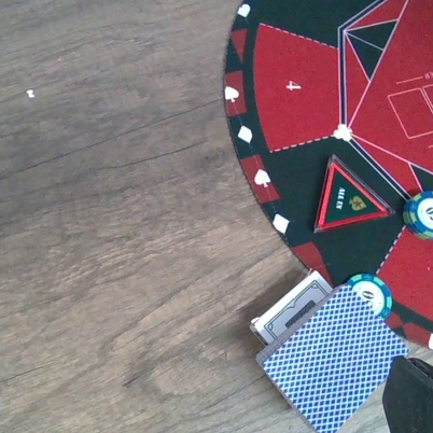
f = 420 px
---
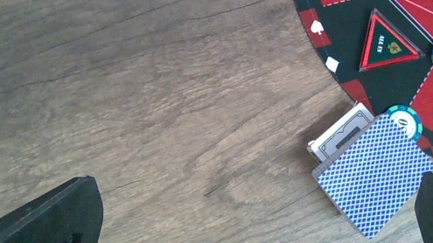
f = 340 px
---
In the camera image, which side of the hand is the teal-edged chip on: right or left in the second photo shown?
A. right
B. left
A

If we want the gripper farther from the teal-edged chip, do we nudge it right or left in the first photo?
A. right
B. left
B

